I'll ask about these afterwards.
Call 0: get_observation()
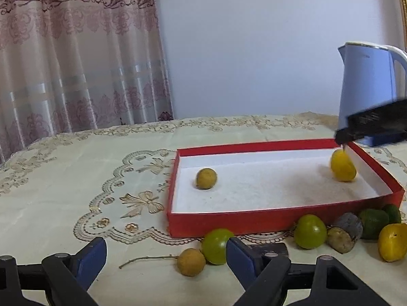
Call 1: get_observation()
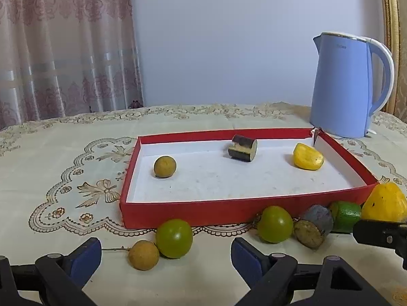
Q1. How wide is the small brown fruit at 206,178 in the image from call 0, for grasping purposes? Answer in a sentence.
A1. Edge to edge, the small brown fruit at 206,178 in the image from call 0 spans 31 mm.

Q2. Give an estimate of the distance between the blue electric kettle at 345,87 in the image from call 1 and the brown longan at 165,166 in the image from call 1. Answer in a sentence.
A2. As the crow flies, the blue electric kettle at 345,87 in the image from call 1 to the brown longan at 165,166 in the image from call 1 is 434 mm.

